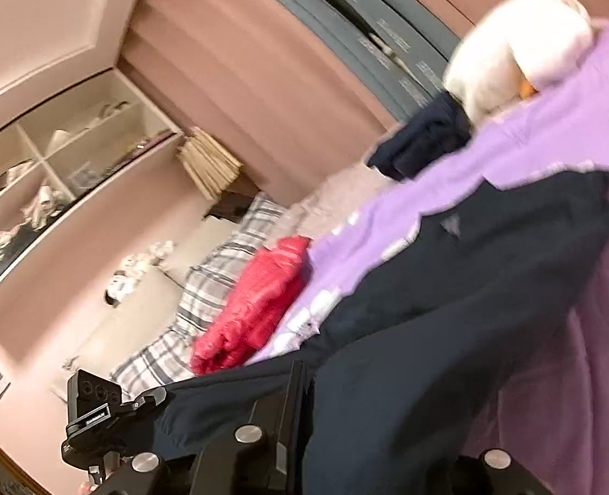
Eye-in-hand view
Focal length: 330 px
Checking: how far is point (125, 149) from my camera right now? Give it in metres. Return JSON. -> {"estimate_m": 1.907}
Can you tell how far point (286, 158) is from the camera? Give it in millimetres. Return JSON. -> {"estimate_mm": 1884}
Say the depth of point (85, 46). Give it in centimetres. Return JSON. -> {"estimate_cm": 145.4}
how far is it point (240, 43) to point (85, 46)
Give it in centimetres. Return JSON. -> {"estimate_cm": 103.4}
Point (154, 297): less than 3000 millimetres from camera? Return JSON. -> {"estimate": true}
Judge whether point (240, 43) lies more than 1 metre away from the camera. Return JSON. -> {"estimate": true}
